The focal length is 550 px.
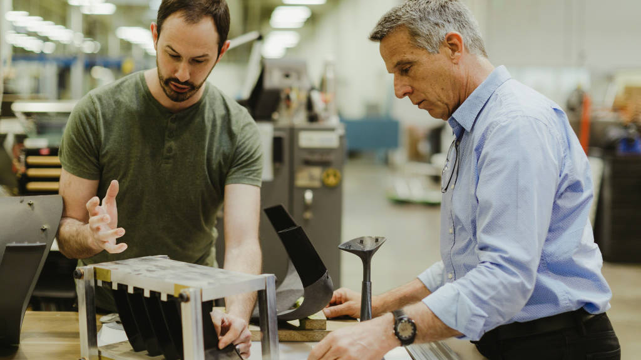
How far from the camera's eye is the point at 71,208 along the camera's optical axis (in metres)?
1.46

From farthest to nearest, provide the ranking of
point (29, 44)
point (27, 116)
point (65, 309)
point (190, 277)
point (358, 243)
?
point (29, 44), point (27, 116), point (65, 309), point (358, 243), point (190, 277)

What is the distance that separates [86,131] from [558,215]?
119 cm

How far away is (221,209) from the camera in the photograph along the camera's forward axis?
129 inches

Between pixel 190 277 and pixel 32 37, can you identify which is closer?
pixel 190 277

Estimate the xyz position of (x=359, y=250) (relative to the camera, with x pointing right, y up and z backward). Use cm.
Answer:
(8, -14, -106)

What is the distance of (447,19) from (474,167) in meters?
0.31

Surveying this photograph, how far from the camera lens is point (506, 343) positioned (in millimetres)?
1121

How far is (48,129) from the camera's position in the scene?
371 cm

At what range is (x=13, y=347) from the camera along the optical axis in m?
1.21

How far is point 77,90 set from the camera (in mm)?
8211

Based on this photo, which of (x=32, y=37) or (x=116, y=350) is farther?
(x=32, y=37)

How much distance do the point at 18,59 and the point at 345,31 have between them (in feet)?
23.5

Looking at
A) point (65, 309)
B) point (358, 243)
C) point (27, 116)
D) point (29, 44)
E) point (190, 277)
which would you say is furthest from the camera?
point (29, 44)

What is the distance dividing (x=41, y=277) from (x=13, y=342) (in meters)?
1.06

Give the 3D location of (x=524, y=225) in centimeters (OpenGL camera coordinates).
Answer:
(35, -8, -95)

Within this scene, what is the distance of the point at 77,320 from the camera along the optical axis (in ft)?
4.51

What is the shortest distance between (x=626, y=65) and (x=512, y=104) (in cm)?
1244

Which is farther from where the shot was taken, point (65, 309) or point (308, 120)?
point (308, 120)

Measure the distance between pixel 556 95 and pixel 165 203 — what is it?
1156 cm

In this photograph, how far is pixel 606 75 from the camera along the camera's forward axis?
11.7 metres

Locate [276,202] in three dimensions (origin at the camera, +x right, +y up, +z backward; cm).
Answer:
(-28, -15, -351)

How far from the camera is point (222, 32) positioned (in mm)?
1451
